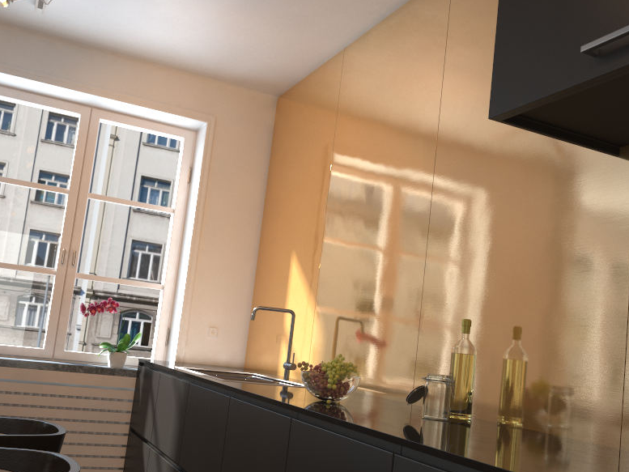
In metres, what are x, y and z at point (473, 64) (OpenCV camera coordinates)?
(0.64, -0.69, 2.90)

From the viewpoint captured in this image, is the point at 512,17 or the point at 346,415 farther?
the point at 346,415

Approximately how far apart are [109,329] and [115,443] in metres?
47.8

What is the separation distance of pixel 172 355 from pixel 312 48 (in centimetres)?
213

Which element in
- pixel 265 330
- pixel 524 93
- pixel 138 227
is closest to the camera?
pixel 524 93

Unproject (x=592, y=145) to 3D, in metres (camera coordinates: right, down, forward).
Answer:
(0.81, -0.26, 2.06)

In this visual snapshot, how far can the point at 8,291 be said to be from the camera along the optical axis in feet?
167

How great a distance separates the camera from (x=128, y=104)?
468cm

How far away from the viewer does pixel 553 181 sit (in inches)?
92.3

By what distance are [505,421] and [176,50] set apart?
3149 mm

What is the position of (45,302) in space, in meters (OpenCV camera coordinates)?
(-19.11, 4.75, 51.55)

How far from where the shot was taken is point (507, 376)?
7.80 feet

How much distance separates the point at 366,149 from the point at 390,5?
2.34 ft

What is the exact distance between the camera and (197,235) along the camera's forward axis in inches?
187

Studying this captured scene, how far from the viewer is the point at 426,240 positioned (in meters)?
3.00

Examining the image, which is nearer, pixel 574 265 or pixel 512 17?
pixel 512 17

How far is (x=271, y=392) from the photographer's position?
2701 mm

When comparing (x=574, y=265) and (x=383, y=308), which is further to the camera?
(x=383, y=308)

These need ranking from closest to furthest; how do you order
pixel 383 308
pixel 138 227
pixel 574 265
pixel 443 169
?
pixel 574 265 → pixel 443 169 → pixel 383 308 → pixel 138 227

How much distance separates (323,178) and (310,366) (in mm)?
1691

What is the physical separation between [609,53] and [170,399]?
2.78 m

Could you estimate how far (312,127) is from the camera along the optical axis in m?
4.40

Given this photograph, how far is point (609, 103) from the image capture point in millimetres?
1785
